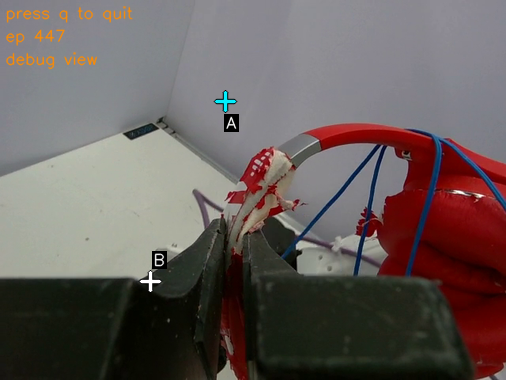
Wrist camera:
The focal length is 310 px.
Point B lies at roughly 0.077m from the camera.
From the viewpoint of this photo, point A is 0.836m away.
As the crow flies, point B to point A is 0.806m.
